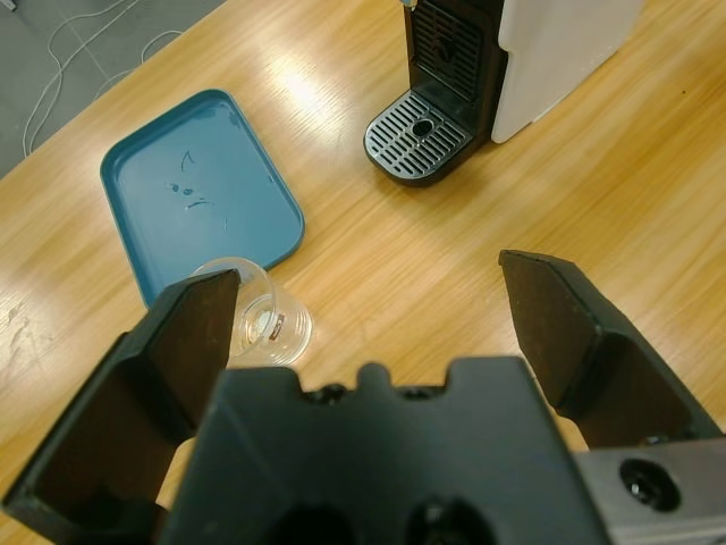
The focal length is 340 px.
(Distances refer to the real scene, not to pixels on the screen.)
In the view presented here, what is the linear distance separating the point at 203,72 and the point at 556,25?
385 millimetres

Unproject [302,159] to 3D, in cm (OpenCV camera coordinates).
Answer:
(-7.0, -13.9, 34.7)

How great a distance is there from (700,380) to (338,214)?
31.3 centimetres

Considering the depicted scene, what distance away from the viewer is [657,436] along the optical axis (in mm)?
63

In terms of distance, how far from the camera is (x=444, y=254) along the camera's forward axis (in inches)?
11.54

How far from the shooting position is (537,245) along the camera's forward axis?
0.926ft

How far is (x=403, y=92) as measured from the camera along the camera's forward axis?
35.0 centimetres

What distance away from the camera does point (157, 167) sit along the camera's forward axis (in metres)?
0.372

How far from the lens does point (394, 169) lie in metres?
0.296

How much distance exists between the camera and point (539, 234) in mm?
285

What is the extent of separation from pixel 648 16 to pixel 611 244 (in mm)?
268

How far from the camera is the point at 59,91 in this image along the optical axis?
1651mm

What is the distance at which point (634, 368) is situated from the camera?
0.069 metres

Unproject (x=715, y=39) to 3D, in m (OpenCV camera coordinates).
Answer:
(0.345, -0.255, 0.312)

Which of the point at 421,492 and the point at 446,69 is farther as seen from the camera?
the point at 446,69

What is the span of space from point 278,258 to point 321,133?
0.146 m

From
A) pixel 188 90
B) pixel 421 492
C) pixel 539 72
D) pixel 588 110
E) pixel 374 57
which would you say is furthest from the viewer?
pixel 188 90

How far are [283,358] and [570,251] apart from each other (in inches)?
9.83

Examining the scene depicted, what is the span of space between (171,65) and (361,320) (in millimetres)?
414

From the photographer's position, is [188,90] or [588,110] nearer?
[588,110]

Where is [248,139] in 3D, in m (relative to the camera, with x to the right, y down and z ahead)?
(-0.131, -0.167, 0.362)

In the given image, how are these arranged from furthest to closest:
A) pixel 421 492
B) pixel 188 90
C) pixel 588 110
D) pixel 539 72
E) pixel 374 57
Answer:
pixel 188 90
pixel 374 57
pixel 588 110
pixel 539 72
pixel 421 492
